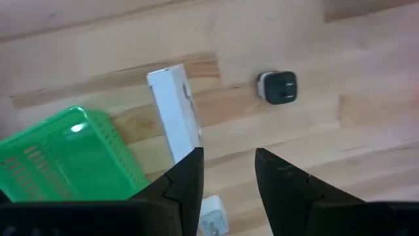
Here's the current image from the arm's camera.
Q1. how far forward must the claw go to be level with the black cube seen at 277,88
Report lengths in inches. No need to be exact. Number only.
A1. 5

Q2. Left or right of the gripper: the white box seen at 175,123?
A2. left

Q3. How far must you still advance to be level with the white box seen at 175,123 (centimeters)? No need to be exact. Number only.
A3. 4

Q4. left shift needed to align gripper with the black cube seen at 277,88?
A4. No.

